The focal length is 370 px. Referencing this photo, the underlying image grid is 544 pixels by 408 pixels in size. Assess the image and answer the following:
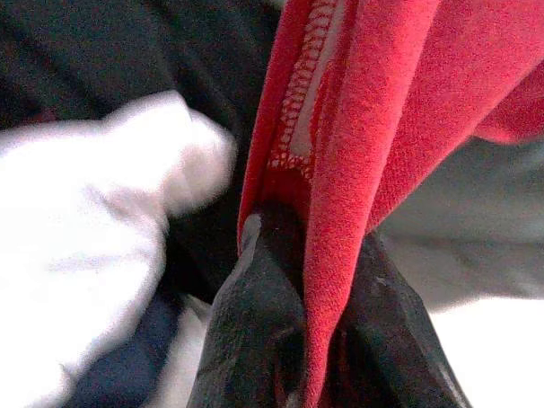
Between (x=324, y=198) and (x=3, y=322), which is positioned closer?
(x=324, y=198)

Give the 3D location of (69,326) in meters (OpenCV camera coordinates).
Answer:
(-0.079, 0.048, 0.143)

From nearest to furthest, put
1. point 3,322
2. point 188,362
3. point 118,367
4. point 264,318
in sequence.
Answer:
point 264,318 → point 3,322 → point 118,367 → point 188,362

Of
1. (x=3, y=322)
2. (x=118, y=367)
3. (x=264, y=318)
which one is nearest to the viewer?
(x=264, y=318)

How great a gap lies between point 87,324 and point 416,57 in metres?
0.152

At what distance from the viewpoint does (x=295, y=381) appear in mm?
59

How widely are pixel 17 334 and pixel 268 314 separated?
124 mm

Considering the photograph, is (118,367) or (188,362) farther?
(188,362)

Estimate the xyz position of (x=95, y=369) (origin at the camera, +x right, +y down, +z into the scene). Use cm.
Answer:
(-7.3, 6.8, 15.1)

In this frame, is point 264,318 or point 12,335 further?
point 12,335

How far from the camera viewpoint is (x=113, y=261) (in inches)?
5.90

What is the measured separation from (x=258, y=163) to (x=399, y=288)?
5.4 cm

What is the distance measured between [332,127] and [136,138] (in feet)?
0.344

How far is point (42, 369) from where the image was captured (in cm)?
13.8

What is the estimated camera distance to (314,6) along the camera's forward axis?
0.079 m

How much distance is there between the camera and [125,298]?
0.156 meters

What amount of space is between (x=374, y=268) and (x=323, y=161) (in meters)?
0.021

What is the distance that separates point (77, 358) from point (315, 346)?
0.414 ft

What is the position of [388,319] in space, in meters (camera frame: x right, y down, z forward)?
(0.018, 0.018, 0.056)

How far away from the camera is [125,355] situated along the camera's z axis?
16.0 centimetres

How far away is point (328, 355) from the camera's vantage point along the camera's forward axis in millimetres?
63

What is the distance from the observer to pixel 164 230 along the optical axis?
17.8 centimetres

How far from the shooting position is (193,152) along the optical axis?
15.8cm
